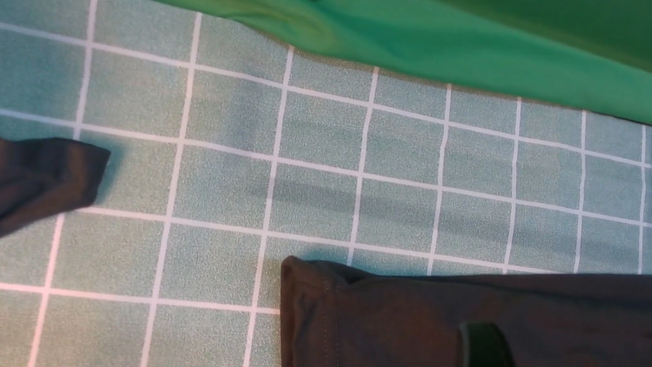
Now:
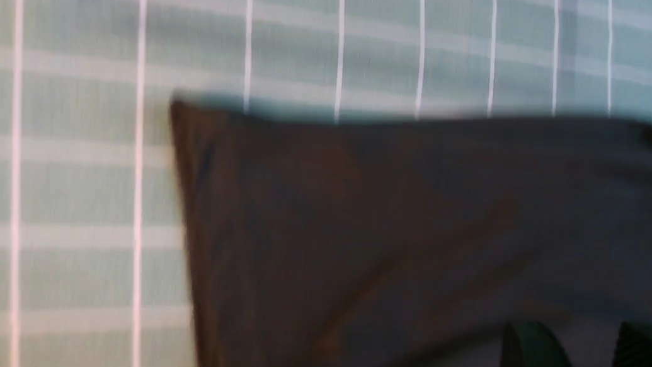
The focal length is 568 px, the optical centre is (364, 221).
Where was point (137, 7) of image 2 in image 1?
[269, 176]
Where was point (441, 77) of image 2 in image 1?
[529, 241]
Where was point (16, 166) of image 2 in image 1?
[153, 308]
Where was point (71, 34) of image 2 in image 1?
[213, 198]
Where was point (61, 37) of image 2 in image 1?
[205, 200]
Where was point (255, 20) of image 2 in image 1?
[365, 187]
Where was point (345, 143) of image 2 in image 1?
[435, 299]
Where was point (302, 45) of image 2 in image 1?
[404, 209]
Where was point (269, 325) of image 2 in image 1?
out of view
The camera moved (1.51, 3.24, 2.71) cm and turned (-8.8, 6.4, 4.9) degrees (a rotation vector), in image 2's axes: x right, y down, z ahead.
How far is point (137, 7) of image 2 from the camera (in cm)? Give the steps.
Same point in image 1: (269, 176)
Lens distortion: small
Corrected for the turn = (269, 176) rotated by (8.8, -6.4, -4.9) degrees = (192, 96)
Shift in y = 96 − 7 = 89 px
Pixels from centre = 96 − 221 = -125 px
Depth = (focal length × move down − pixels from centre × move ahead) / shift = (568 × 3.24 − (-125) × 2.71) / 89 = (1840.32 − (-338.75)) / 89 = 2179.07 / 89 = 24.5 cm
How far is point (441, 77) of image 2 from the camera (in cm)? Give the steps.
Same point in image 1: (529, 241)
Lens distortion: small
Corrected for the turn = (529, 241) rotated by (8.8, -6.4, -4.9) degrees = (460, 143)
Shift in y = 143 − 77 = 66 px
Pixels from centre = 143 − 221 = -78 px
Depth = (focal length × move down − pixels from centre × move ahead) / shift = (568 × 3.24 − (-78) × 2.71) / 66 = (1840.32 − (-211.38)) / 66 = 2051.7 / 66 = 31.1 cm
